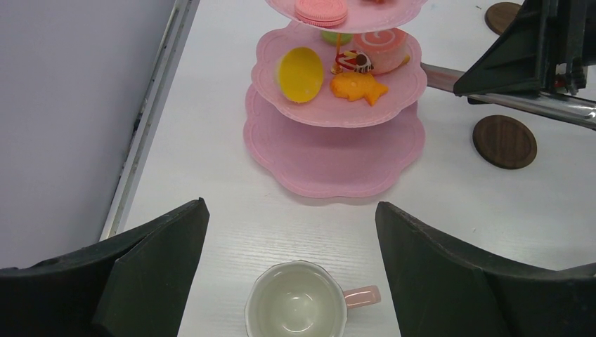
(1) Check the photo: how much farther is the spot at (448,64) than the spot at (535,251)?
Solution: Approximately 0.129 m.
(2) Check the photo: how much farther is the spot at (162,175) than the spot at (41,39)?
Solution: Approximately 0.100 m.
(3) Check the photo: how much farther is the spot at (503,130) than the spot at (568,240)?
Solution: Approximately 0.062 m.
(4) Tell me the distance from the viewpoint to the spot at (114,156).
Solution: Approximately 0.457 m.
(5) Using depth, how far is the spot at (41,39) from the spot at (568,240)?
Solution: Approximately 0.664 m.
